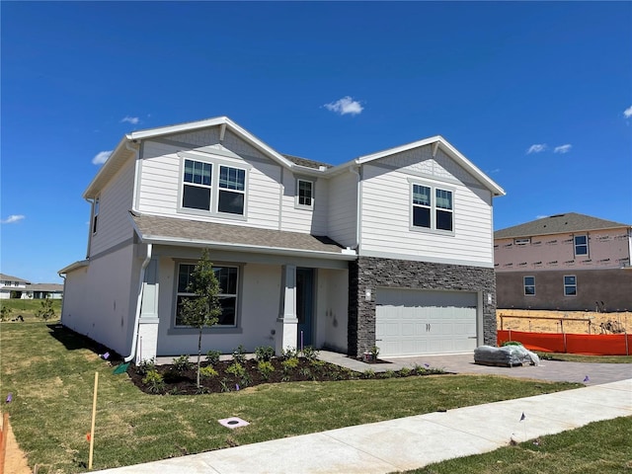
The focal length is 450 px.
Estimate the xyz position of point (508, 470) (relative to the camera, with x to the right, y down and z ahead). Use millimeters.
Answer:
(2004, 2436, 4652)

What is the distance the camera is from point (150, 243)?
10.4 metres

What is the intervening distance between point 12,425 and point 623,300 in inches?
1228

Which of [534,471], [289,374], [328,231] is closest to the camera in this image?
[534,471]

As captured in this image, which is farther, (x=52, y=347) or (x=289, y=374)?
(x=52, y=347)

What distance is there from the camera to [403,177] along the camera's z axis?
15.0 m

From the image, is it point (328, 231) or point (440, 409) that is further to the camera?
point (328, 231)

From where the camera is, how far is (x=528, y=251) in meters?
32.0

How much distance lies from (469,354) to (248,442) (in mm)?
12203

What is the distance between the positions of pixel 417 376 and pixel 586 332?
16714 mm

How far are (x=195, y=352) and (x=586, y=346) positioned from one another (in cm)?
1386

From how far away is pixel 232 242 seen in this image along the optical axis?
11461mm

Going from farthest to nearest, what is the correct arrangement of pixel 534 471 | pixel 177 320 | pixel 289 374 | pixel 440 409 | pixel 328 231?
pixel 328 231 > pixel 177 320 > pixel 289 374 > pixel 440 409 > pixel 534 471

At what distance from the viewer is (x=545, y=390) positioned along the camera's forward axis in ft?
30.0

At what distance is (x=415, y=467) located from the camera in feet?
15.6

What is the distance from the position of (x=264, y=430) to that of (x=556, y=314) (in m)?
25.7

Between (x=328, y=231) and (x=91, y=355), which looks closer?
(x=91, y=355)

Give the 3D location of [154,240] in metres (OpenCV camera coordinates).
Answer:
(-3.74, 0.08, 10.34)

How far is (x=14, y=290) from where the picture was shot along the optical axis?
61531mm

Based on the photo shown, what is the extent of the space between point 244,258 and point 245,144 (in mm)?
3950

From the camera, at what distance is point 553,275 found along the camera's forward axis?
30.4 m

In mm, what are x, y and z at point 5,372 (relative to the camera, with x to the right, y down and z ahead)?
(-7302, 3192, 10484)

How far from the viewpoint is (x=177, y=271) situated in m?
12.4
